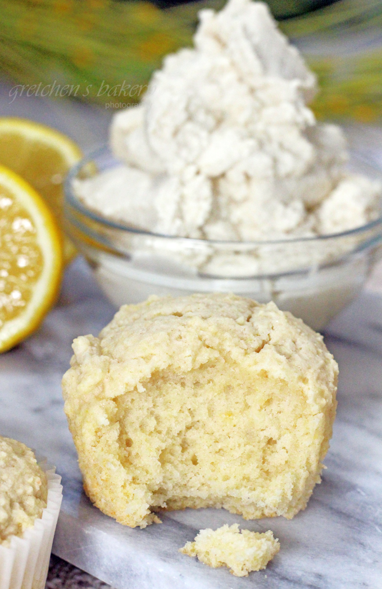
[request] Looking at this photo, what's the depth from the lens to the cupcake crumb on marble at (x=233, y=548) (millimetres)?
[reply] 228 mm
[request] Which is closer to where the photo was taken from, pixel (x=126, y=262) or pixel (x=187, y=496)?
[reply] pixel (x=187, y=496)
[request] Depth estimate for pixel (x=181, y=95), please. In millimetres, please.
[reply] 294 mm
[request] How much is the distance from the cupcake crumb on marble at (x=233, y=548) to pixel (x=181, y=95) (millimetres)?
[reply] 142 mm
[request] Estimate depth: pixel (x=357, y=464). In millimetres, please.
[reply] 269 mm
